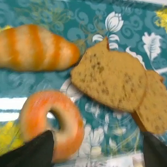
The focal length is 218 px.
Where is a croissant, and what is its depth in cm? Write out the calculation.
Pixel: (26, 46)
Edges: (28, 24), (28, 71)
Apparent span = 71 - 24 = 47 px
Real span ~ 6.1 cm
Distance from the camera = focal length * real span / apparent span = 218 * 6.1 / 47 = 28.3 cm
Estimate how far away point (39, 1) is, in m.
0.324
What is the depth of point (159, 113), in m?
0.370
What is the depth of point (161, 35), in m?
0.419
